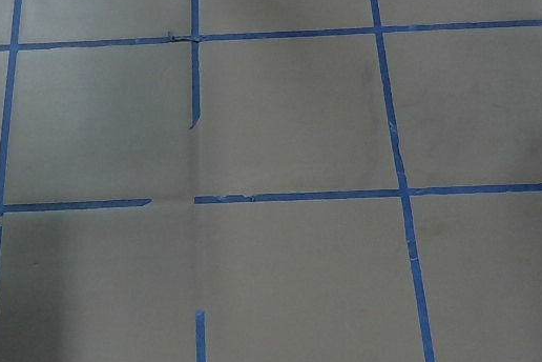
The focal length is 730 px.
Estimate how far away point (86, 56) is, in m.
0.98
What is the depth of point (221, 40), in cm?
98.0
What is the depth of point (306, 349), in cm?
80.1
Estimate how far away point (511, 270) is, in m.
0.83
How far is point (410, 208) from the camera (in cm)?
86.3
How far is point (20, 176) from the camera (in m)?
0.91
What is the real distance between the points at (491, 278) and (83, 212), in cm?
47.6
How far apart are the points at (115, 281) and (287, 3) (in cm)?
44.9
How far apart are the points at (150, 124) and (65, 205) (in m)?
0.15
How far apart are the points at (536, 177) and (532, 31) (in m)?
0.21
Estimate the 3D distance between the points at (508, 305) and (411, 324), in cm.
11.1
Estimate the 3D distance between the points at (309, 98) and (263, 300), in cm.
27.6
